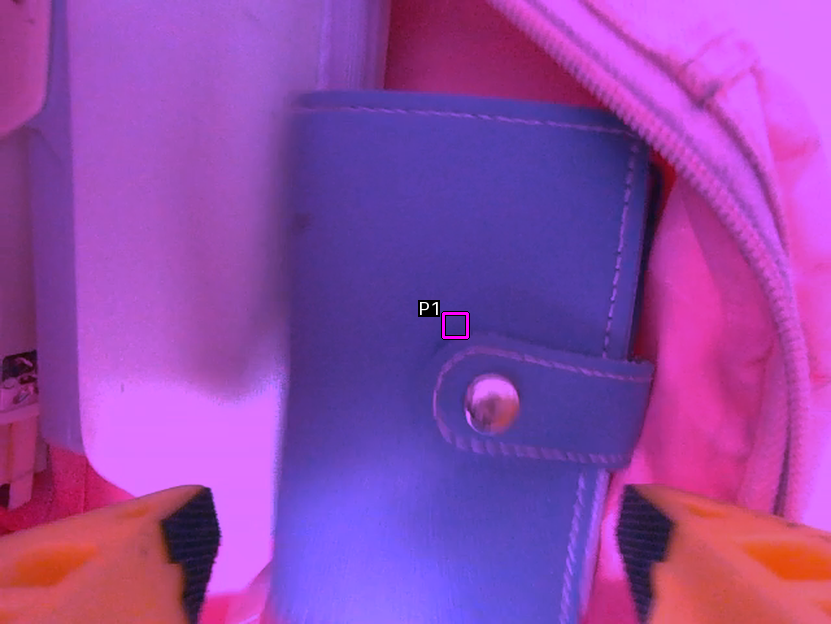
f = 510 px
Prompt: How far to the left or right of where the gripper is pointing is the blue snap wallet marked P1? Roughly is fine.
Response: Best guess: 7 mm right.

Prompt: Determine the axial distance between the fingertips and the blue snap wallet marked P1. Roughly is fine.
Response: Something like 18 mm.

